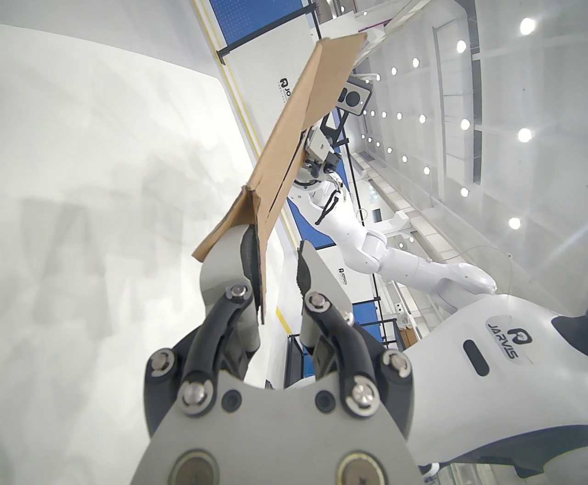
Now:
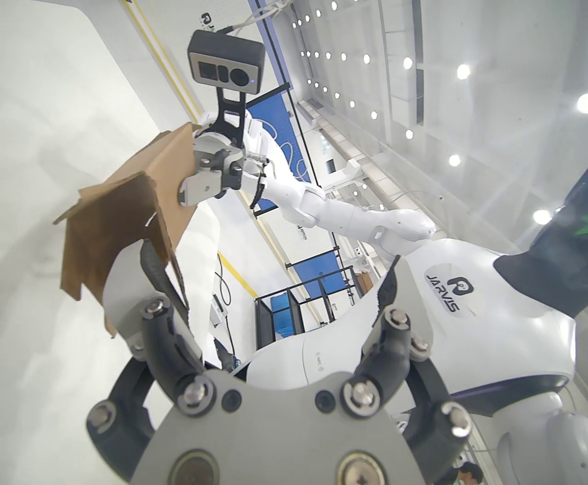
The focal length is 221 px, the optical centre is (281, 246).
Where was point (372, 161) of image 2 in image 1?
[422, 215]
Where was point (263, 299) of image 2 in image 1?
[297, 338]
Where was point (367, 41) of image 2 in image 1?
[424, 102]
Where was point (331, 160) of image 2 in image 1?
[378, 210]
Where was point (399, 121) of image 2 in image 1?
[454, 179]
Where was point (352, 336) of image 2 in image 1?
hidden
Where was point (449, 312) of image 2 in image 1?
[508, 359]
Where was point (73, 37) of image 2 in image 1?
[212, 100]
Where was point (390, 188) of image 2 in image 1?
[440, 245]
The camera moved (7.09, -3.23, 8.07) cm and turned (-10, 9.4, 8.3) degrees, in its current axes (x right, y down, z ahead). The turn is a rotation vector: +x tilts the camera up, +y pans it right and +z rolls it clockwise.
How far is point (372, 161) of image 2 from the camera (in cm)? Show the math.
Same point in image 1: (422, 215)
Lens distortion: small
With the camera's turn undone = (422, 215) rotated by (10, -9.4, -8.3) degrees = (372, 162)
Shift in y = 162 - 161 = 1 px, too small to triangulate
Estimated depth ≈ 546.0 cm
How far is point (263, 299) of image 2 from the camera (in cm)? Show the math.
Same point in image 1: (297, 338)
Lens distortion: small
With the camera's turn undone = (297, 338) rotated by (10, -9.4, -8.3) degrees = (271, 295)
Shift in x = 271 - 263 = 8 px, too small to triangulate
Estimated depth ≈ 257.8 cm
